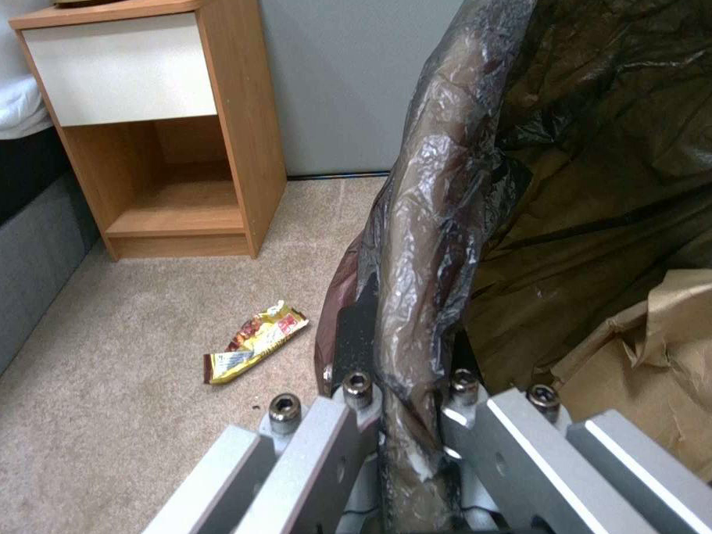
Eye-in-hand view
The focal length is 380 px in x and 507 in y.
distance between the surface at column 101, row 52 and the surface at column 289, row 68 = 366 mm
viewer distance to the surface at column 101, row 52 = 702 mm
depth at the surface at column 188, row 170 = 1030 mm
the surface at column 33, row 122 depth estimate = 772 mm
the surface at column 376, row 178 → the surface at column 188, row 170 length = 502 mm
